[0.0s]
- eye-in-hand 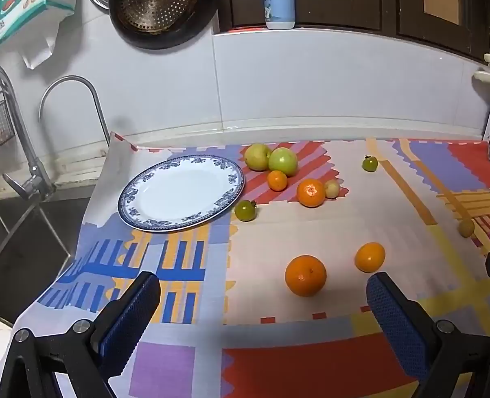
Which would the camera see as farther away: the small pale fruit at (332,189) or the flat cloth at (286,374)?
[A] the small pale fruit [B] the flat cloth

A

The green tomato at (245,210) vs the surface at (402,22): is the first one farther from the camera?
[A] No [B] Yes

A

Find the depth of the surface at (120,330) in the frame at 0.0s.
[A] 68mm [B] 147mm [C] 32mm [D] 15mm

A

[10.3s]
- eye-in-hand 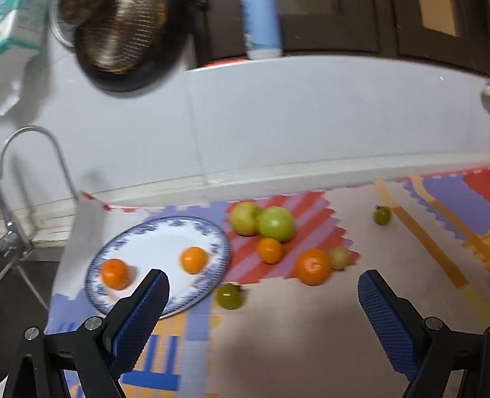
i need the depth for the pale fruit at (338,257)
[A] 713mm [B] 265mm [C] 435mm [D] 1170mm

B

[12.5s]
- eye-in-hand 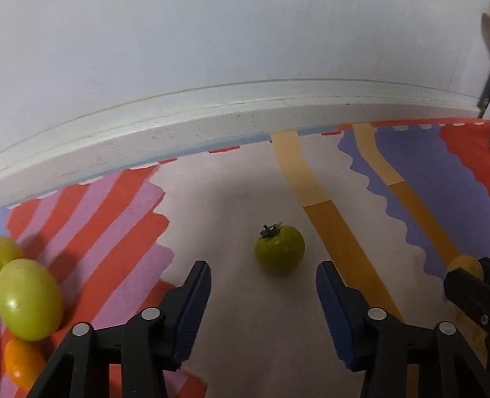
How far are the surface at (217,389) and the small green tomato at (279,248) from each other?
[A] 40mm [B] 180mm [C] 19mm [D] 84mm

D

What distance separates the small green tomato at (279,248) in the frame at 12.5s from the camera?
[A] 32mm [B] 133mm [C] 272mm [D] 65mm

B

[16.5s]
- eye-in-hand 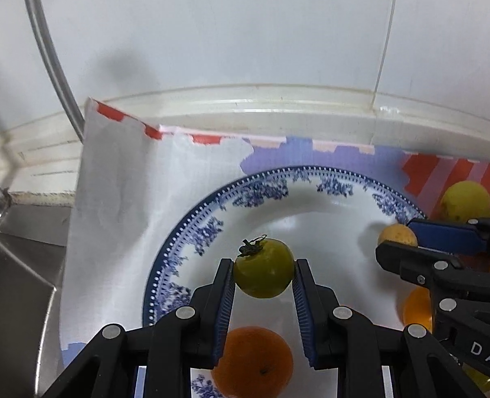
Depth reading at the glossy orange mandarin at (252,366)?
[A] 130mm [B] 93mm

B

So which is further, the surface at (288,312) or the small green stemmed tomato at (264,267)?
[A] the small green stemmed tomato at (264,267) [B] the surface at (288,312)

B

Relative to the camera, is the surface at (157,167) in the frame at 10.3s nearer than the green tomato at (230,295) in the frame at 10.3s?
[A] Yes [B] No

B

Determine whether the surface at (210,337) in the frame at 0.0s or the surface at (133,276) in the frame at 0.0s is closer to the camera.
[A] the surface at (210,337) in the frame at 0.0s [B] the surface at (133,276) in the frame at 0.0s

A

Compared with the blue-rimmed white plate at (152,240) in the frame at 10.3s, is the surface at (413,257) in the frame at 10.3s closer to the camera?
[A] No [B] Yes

B

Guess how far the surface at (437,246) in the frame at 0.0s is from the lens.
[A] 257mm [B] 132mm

A

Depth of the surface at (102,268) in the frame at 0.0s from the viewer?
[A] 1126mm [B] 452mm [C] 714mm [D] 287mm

D

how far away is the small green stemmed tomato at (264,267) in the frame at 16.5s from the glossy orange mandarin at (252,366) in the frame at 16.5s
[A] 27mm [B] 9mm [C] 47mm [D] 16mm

C

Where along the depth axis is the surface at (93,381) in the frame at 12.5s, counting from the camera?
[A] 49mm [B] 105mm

A

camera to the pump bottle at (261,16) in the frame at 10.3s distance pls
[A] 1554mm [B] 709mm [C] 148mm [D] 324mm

D

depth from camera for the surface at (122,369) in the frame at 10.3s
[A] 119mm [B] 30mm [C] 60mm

C

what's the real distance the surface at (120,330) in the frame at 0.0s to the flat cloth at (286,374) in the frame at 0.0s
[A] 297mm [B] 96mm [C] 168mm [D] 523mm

C

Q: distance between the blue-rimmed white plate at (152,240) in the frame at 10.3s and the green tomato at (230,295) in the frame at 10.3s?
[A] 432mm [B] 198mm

B

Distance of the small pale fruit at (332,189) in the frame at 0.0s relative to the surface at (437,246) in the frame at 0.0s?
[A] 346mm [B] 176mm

B

